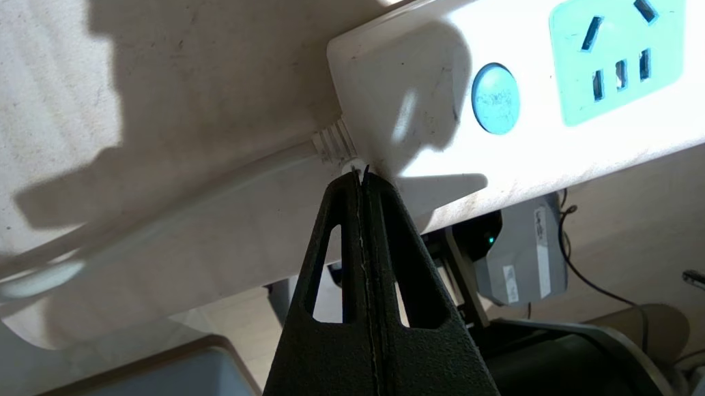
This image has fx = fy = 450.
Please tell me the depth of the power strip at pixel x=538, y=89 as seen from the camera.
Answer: 12.9 centimeters.
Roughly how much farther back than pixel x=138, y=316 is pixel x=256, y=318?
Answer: 94.3 centimeters.
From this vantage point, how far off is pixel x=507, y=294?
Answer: 88.0 centimeters.
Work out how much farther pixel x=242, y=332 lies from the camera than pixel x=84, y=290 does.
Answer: 97.0 centimeters.
